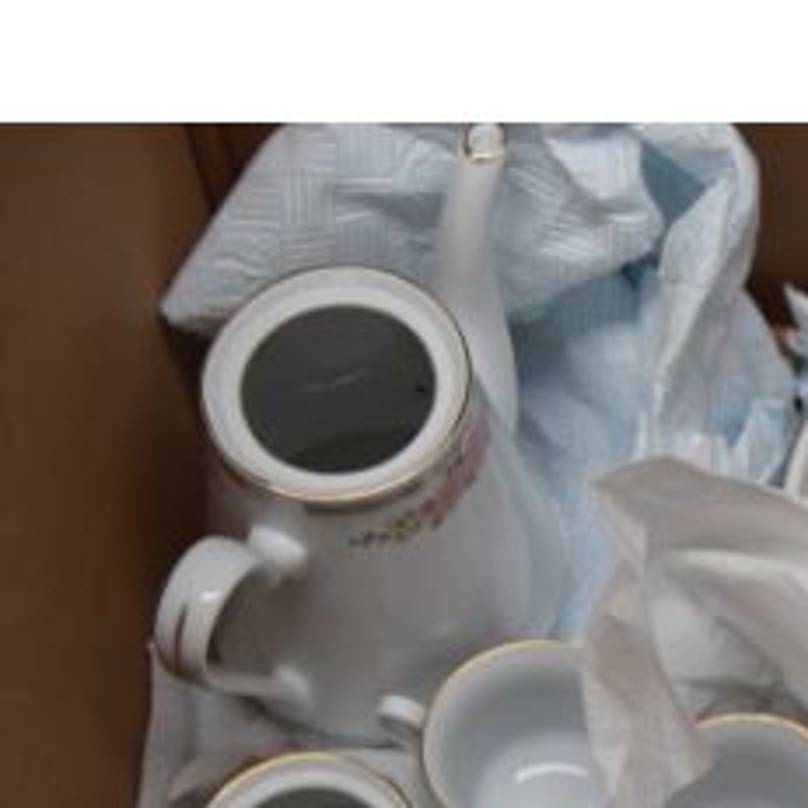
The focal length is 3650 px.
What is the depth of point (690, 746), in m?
1.228
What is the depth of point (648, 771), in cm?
122.4
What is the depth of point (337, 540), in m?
1.186
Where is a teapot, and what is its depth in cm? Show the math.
Pixel: (365, 484)
Edges: (295, 722), (477, 127)
Span in the image = √((477 − 295)² + (722 − 127)²) = 622 px
Real span ≈ 20.7 cm
Distance = focal length × real span / span in the image = 3650 × 20.7 / 622 = 121.5 cm
